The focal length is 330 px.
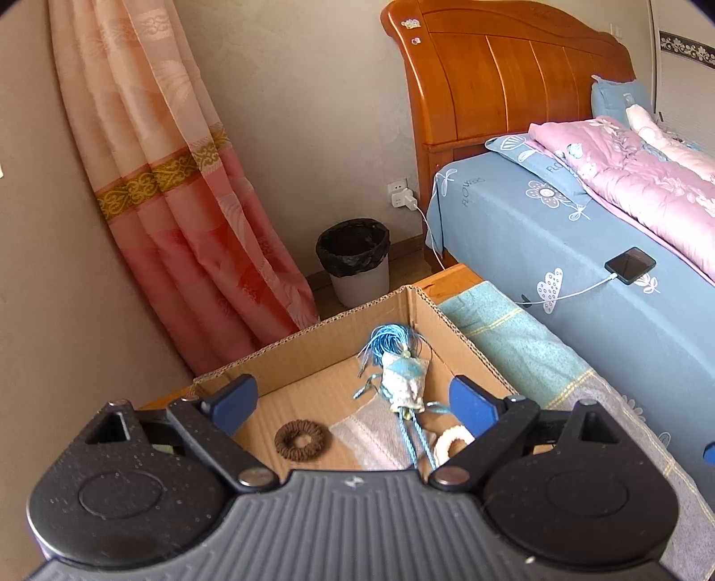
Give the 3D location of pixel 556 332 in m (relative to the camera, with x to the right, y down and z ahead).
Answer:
(0.502, 0.080, 0.715)

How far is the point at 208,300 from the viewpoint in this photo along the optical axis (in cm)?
70.1

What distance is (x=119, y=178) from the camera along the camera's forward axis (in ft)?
1.65

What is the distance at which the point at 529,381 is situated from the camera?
1.002 ft

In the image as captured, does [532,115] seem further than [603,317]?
Yes

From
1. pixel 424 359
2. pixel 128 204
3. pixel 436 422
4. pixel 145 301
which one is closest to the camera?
pixel 436 422

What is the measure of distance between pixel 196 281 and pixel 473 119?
0.98 meters

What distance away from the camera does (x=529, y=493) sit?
2.01 inches

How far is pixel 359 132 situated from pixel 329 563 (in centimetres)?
117.8

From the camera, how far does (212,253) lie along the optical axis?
26.47 inches

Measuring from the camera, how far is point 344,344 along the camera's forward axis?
34.7cm

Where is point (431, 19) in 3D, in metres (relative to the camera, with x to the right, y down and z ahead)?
(0.256, -0.918, 0.776)

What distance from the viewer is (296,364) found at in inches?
13.22

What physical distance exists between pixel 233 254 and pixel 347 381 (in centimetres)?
49.0

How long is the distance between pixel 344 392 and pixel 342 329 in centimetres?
6.4

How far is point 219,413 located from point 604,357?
77.0 cm

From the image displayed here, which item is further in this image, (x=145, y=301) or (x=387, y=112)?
(x=387, y=112)

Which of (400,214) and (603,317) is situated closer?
(603,317)

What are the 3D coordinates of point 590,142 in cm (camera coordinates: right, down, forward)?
(71.8, -47.8, 73.2)

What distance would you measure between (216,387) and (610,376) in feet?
2.48

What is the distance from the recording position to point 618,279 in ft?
1.69

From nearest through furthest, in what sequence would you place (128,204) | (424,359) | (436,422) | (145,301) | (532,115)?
(436,422)
(424,359)
(128,204)
(145,301)
(532,115)

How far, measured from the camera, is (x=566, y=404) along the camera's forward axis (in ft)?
0.89
